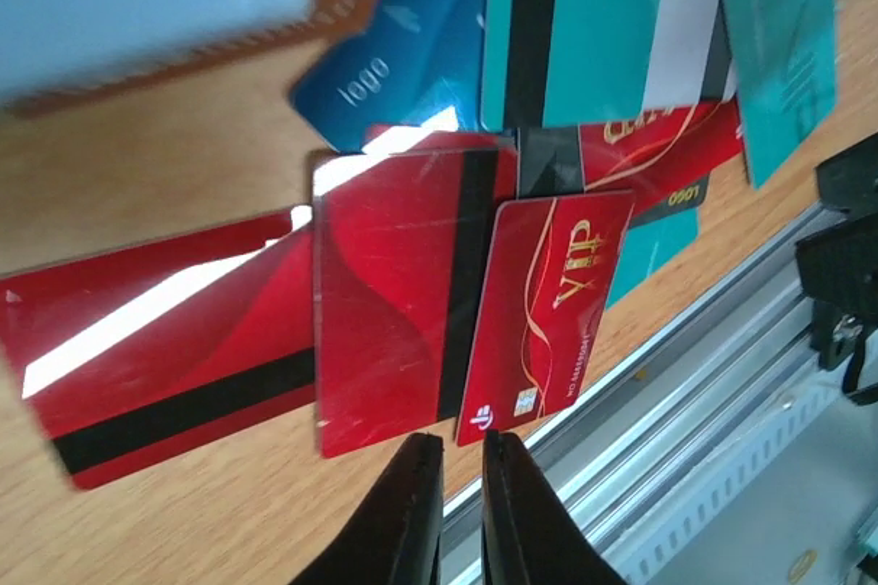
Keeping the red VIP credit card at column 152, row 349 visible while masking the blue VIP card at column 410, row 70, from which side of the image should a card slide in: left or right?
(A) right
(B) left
(A)
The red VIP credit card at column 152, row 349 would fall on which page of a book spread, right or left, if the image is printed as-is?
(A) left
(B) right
(A)
